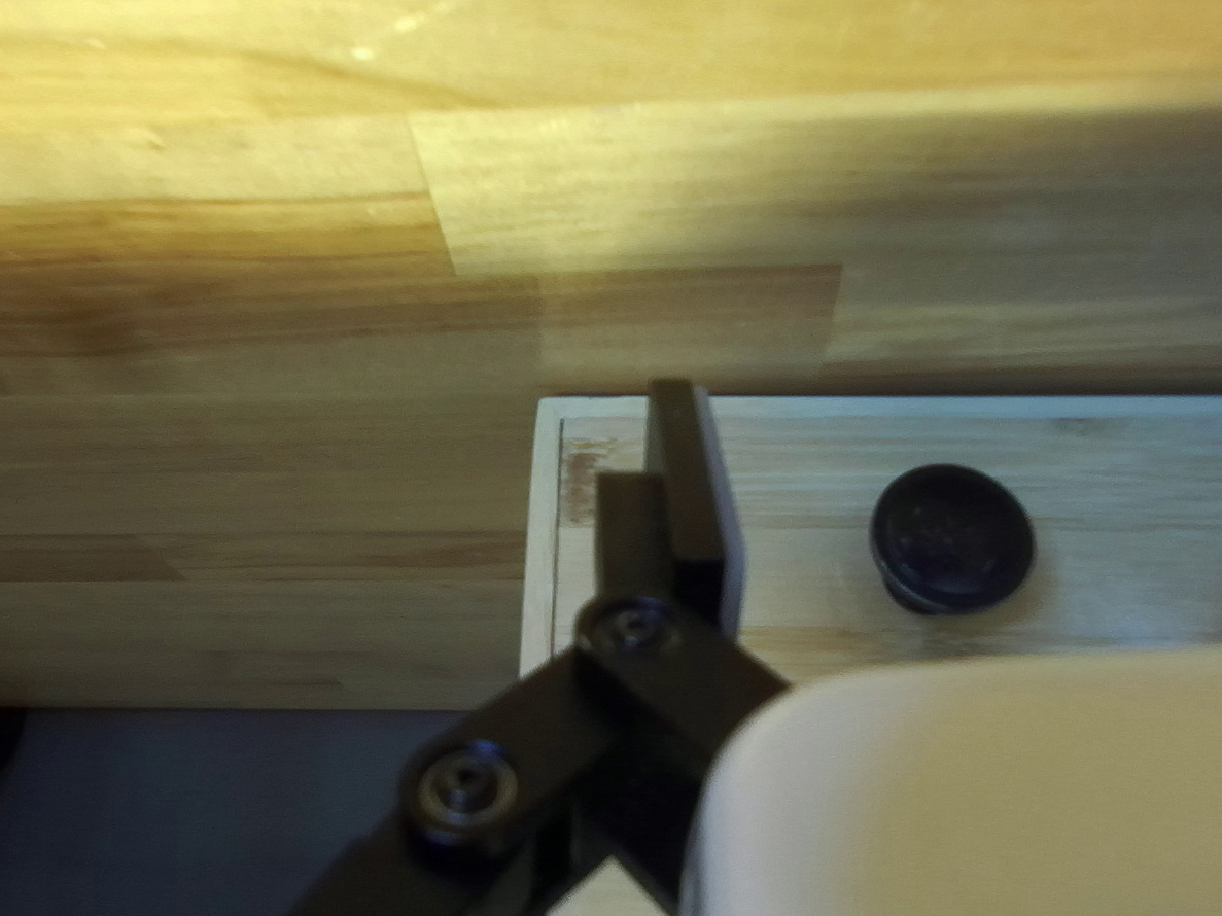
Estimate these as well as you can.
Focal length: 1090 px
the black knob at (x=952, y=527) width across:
0.031 m
